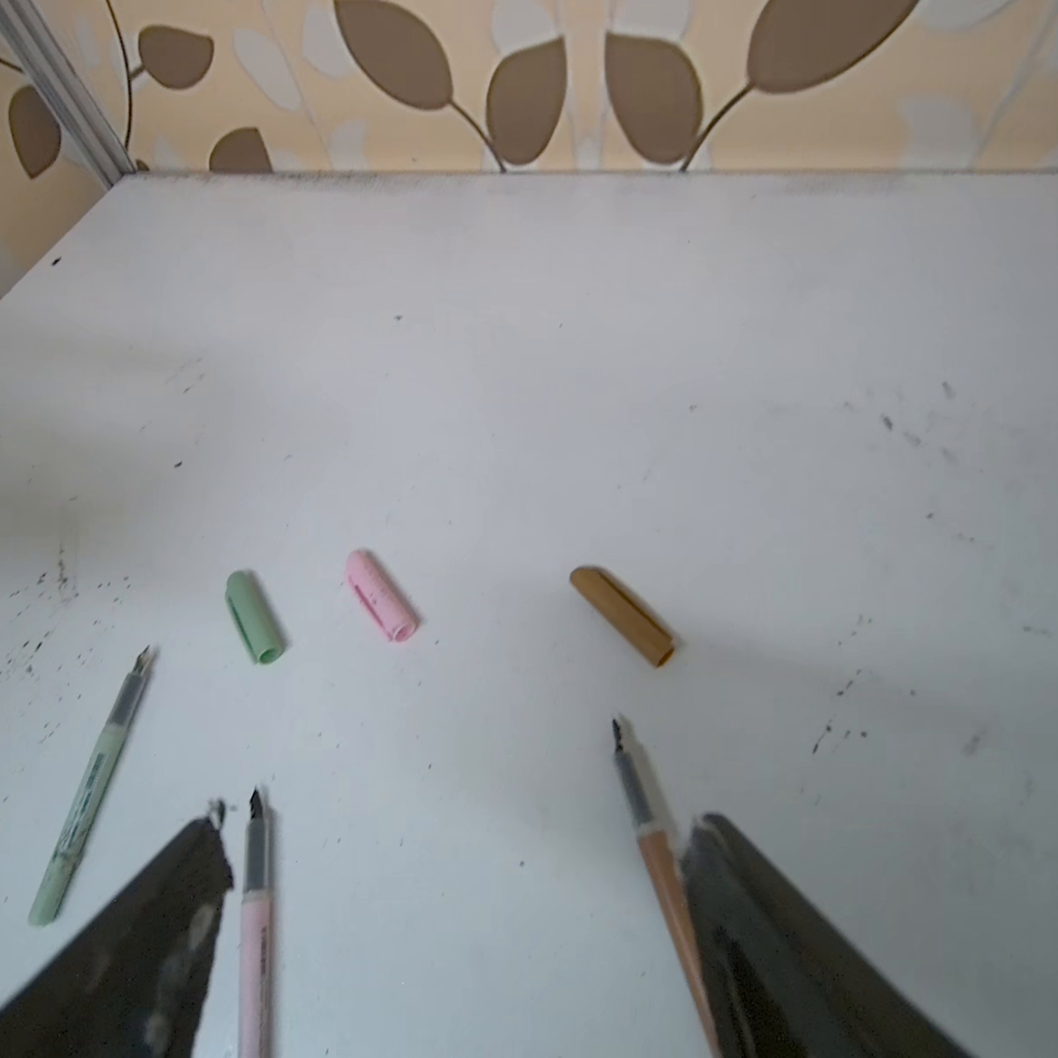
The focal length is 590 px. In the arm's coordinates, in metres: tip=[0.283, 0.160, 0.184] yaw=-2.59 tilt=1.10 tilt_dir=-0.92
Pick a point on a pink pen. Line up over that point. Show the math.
Pink pen: at (255, 894)
Where the gripper would land: (540, 922)
Error right in the picture ≈ -0.121 m
Error up in the picture ≈ 0.011 m
Picture right, in the arm's axes = (cos(yaw), sin(yaw)) = (cos(-2.59), sin(-2.59)) = (-0.852, -0.524)
Picture up, in the arm's axes = (-sin(yaw), cos(yaw)) = (0.524, -0.852)
Move = error right × picture right + error up × picture up = -0.121 × (-0.852, -0.524) + 0.011 × (0.524, -0.852) = (0.109, 0.054) m
Target = tip + move = (0.283, 0.160) + (0.109, 0.054) = (0.392, 0.214) m
Length of the move = √(0.109² + 0.054²) = 0.122 m
Lined up before moving (within 0.02 m)? 0.122 ≥ 0.02, so no
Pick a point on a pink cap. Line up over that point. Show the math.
Pink cap: at (396, 622)
Where the gripper would land: (540, 922)
Error right in the picture ≈ -0.061 m
Error up in the picture ≈ 0.121 m
Picture right, in the arm's axes = (cos(yaw), sin(yaw)) = (cos(-2.59), sin(-2.59)) = (-0.852, -0.524)
Picture up, in the arm's axes = (-sin(yaw), cos(yaw)) = (0.524, -0.852)
Move = error right × picture right + error up × picture up = -0.061 × (-0.852, -0.524) + 0.121 × (0.524, -0.852) = (0.115, -0.071) m
Target = tip + move = (0.283, 0.160) + (0.115, -0.071) = (0.398, 0.089) m
Length of the move = √(0.115² + (-0.071)²) = 0.135 m
Lined up before moving (within 0.02 m)? 0.135 ≥ 0.02, so no
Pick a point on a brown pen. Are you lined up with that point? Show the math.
Brown pen: at (649, 831)
Where the gripper would land: (540, 922)
Error right in the picture ≈ 0.046 m
Error up in the picture ≈ 0.027 m
Picture right, in the arm's axes = (cos(yaw), sin(yaw)) = (cos(-2.59), sin(-2.59)) = (-0.852, -0.524)
Picture up, in the arm's axes = (-sin(yaw), cos(yaw)) = (0.524, -0.852)
Move = error right × picture right + error up × picture up = 0.046 × (-0.852, -0.524) + 0.027 × (0.524, -0.852) = (-0.025, -0.047) m
Target = tip + move = (0.283, 0.160) + (-0.025, -0.047) = (0.258, 0.113) m
Length of the move = √((-0.025)² + (-0.047)²) = 0.053 m
Lined up (within 0.02 m)? 0.053 ≥ 0.02, so no
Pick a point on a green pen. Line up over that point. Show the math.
Green pen: at (67, 853)
Where the gripper would land: (540, 922)
Error right in the picture ≈ -0.225 m
Error up in the picture ≈ 0.031 m
Picture right, in the arm's axes = (cos(yaw), sin(yaw)) = (cos(-2.59), sin(-2.59)) = (-0.852, -0.524)
Picture up, in the arm's axes = (-sin(yaw), cos(yaw)) = (0.524, -0.852)
Move = error right × picture right + error up × picture up = -0.225 × (-0.852, -0.524) + 0.031 × (0.524, -0.852) = (0.208, 0.091) m
Target = tip + move = (0.283, 0.160) + (0.208, 0.091) = (0.491, 0.251) m
Length of the move = √(0.208² + 0.091²) = 0.227 m
Lined up before moving (within 0.02 m)? 0.227 ≥ 0.02, so no
